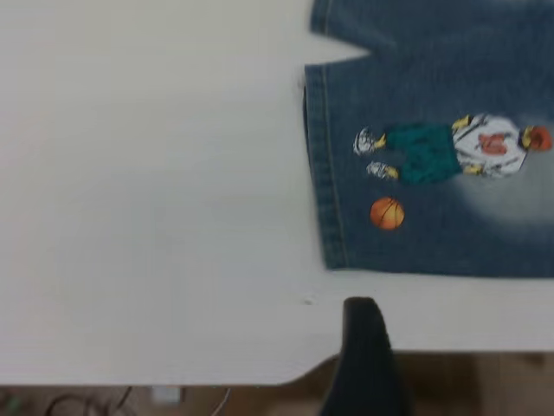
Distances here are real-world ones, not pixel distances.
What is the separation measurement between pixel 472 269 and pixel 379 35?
226 mm

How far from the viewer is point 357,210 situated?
432mm

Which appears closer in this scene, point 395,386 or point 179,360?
point 395,386

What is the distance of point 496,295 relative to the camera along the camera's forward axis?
0.40 m

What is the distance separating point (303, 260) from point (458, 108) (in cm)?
18.2

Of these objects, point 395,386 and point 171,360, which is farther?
point 171,360

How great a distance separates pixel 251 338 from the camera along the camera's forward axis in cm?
40.7

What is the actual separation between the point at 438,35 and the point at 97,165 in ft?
1.06

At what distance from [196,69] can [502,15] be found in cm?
27.8

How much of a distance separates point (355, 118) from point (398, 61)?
65mm

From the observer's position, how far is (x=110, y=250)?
44.5cm

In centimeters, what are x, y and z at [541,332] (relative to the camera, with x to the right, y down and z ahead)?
(18.8, 8.6, 39.1)

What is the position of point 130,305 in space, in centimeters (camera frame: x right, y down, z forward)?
(-12.2, 7.3, 42.4)

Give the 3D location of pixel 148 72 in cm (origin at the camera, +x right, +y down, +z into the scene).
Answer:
(-13.0, -13.6, 51.4)

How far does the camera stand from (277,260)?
0.43 m

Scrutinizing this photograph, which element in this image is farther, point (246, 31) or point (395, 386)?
point (246, 31)

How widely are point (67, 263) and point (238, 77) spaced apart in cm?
22.6

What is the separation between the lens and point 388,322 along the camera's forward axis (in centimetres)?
40.2

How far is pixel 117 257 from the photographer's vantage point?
1.449 feet

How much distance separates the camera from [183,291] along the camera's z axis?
426 mm

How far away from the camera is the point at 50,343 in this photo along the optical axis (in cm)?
41.7
